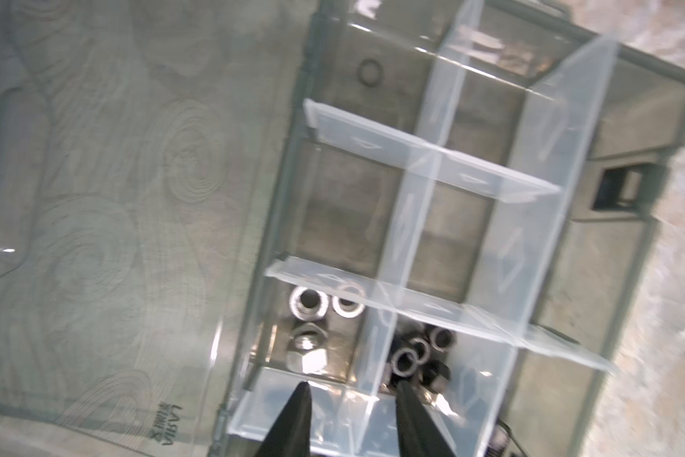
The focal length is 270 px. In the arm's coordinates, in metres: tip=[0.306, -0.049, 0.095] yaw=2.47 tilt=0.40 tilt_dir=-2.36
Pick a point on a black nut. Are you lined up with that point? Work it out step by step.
Black nut: at (433, 372)
Spot straight below the gripper: (345, 315)
Offset right in the image ≈ 0.060 m
Offset up in the image ≈ -0.038 m
Image right, in the arm's axes = (cos(yaw), sin(yaw)) = (cos(2.47), sin(2.47)) = (-0.783, 0.622)
Image up, in the arm's axes = (-sin(yaw), cos(yaw)) = (-0.622, -0.783)
Move = offset right × image right + offset up × image up = 0.060 × (-0.783, 0.622) + (-0.038) × (-0.622, -0.783) = (-0.023, 0.067) m
New position = tip + move = (0.306, -0.049) + (-0.023, 0.067) = (0.283, 0.018) m
Distance to move = √((-0.023)² + 0.067²) = 0.071 m
Lined up (within 0.02 m)? 0.071 ≥ 0.02, so no
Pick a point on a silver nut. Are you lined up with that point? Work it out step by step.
Silver nut: at (307, 302)
Spot straight below the gripper: (345, 315)
Offset right in the image ≈ -0.025 m
Offset up in the image ≈ 0.007 m
Image right, in the arm's axes = (cos(yaw), sin(yaw)) = (cos(2.47), sin(2.47)) = (-0.783, 0.622)
Image up, in the arm's axes = (-sin(yaw), cos(yaw)) = (-0.622, -0.783)
Move = offset right × image right + offset up × image up = -0.025 × (-0.783, 0.622) + 0.007 × (-0.622, -0.783) = (0.015, -0.021) m
New position = tip + move = (0.306, -0.049) + (0.015, -0.021) = (0.321, -0.070) m
Distance to move = √(0.015² + (-0.021)²) = 0.026 m
Lined up (within 0.02 m)? 0.026 ≥ 0.02, so no
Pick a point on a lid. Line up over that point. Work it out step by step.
Lid: at (137, 105)
Spot straight below the gripper: (345, 315)
Offset right in the image ≈ -0.127 m
Offset up in the image ≈ 0.125 m
Image right, in the arm's axes = (cos(yaw), sin(yaw)) = (cos(2.47), sin(2.47)) = (-0.783, 0.622)
Image up, in the arm's axes = (-sin(yaw), cos(yaw)) = (-0.622, -0.783)
Move = offset right × image right + offset up × image up = -0.127 × (-0.783, 0.622) + 0.125 × (-0.622, -0.783) = (0.022, -0.177) m
New position = tip + move = (0.306, -0.049) + (0.022, -0.177) = (0.328, -0.226) m
Distance to move = √(0.022² + (-0.177)²) = 0.178 m
Lined up to begin with (within 0.02 m)? 0.178 ≥ 0.02, so no
